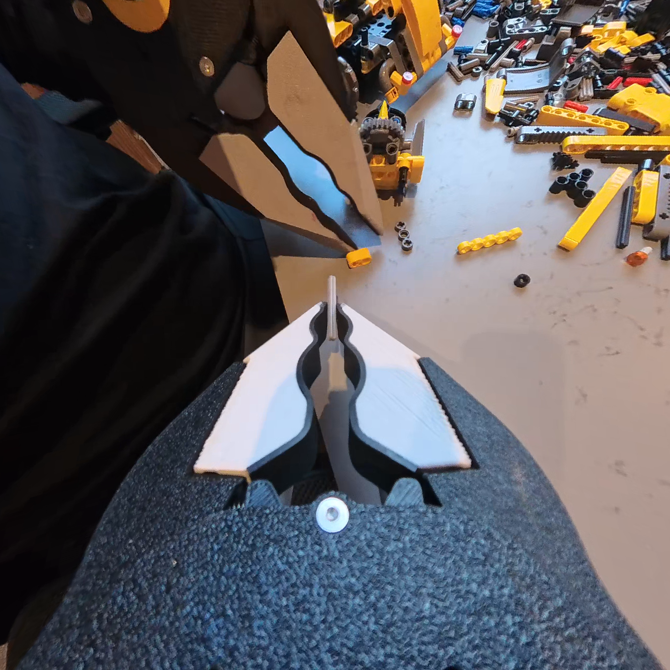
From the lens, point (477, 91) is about 234 mm away.
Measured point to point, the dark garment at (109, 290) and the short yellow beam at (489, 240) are 240 mm apart.
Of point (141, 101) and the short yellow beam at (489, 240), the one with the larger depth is the short yellow beam at (489, 240).
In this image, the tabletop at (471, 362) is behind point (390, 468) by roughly 90 mm.
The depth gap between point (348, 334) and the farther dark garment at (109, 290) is 63 mm.
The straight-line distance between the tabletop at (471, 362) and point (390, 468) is 111 mm.
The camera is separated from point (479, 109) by 226 mm.
